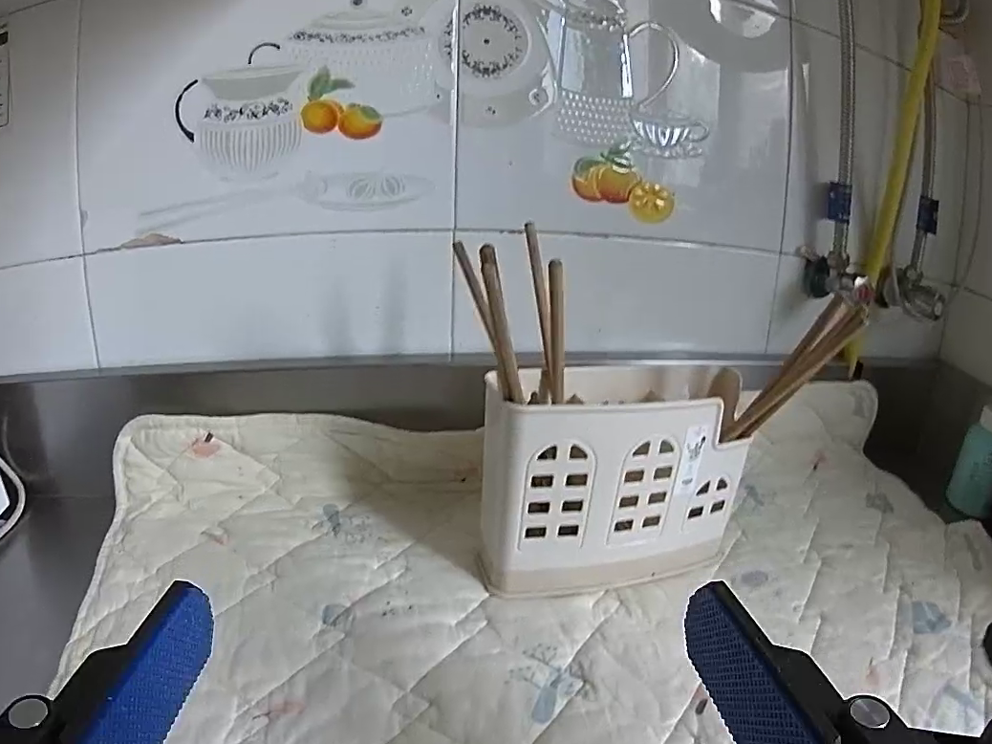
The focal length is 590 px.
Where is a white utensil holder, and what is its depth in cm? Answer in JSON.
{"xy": [614, 489], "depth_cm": 36.7}
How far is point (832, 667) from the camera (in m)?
0.304
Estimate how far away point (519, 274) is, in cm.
49.4
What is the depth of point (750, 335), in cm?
54.5
